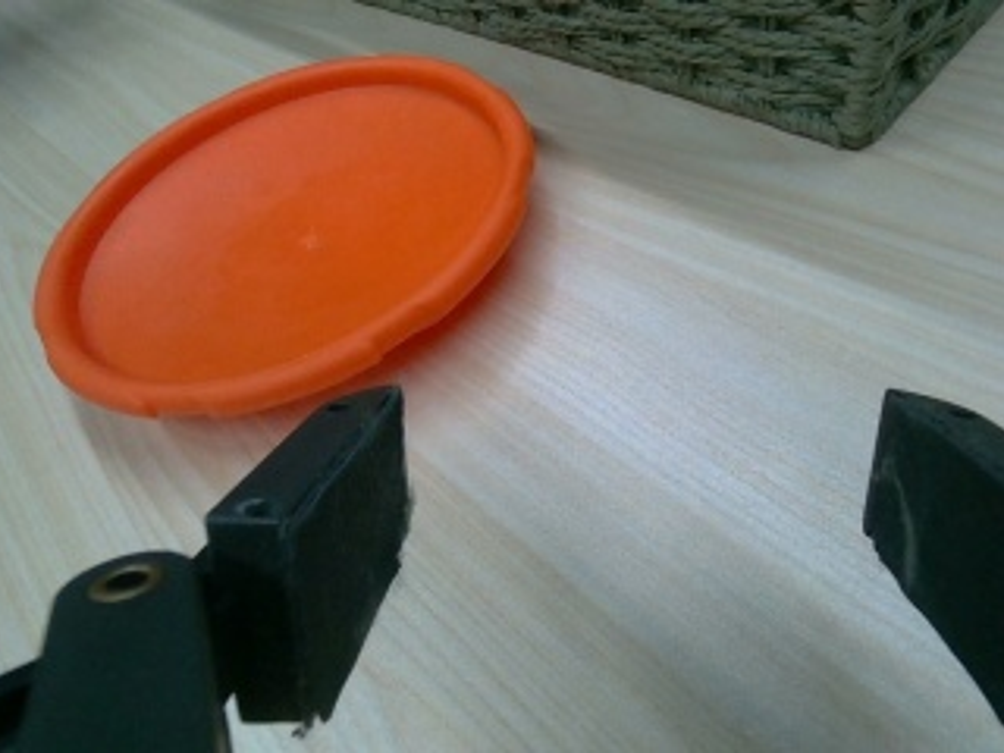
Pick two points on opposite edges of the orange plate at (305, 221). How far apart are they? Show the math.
Actual size: about 14.7 cm
Opposite edges: (47, 356), (521, 119)
Apparent size = sqrt((521 - 47)^2 + (356 - 119)^2) = 530 px
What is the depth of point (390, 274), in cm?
19.8
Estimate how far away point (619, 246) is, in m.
0.190
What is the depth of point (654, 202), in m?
0.197
